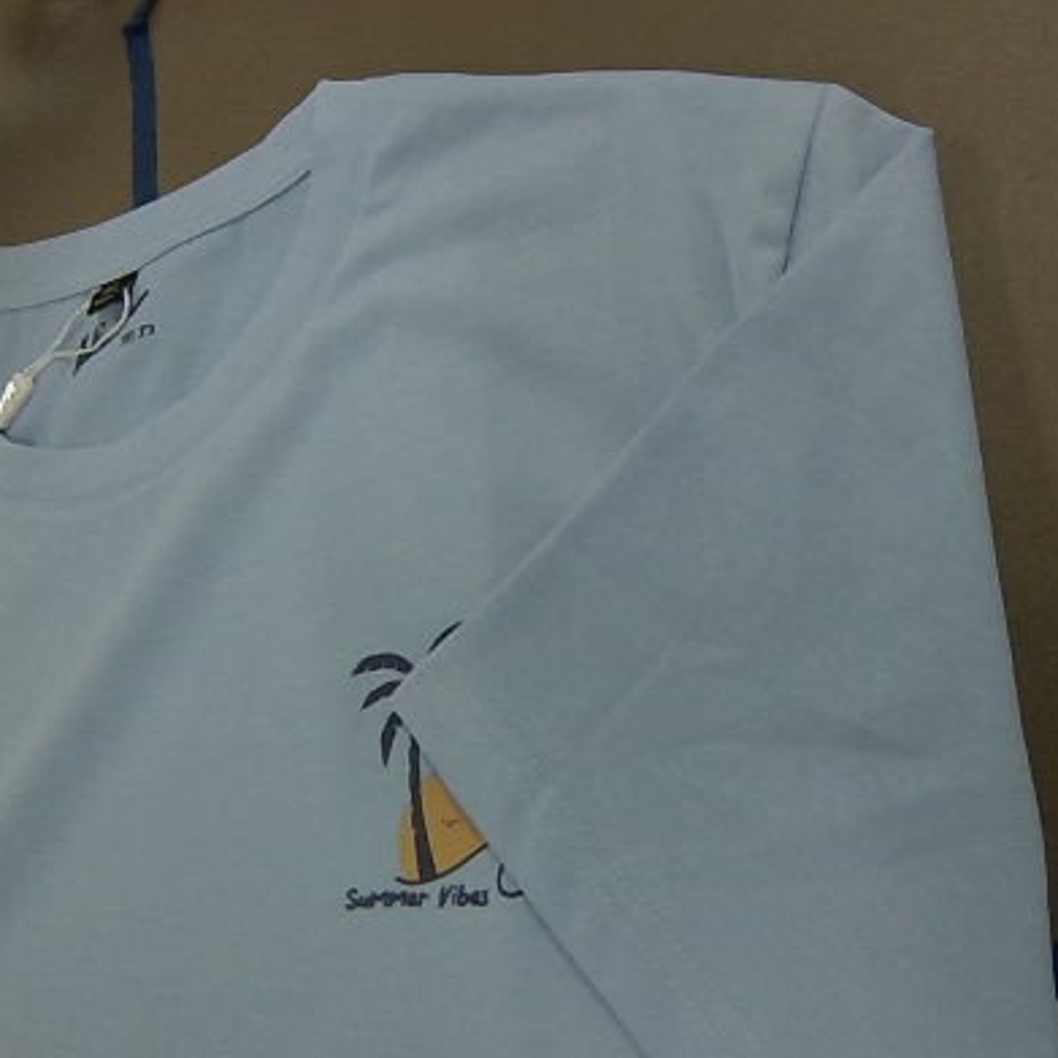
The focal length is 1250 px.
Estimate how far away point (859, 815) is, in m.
0.266
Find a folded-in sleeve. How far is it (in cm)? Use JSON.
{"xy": [723, 718], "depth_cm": 28.5}
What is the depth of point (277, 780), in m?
0.328
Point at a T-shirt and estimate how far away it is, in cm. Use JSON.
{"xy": [437, 699], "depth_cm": 31.3}
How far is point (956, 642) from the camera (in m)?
0.268
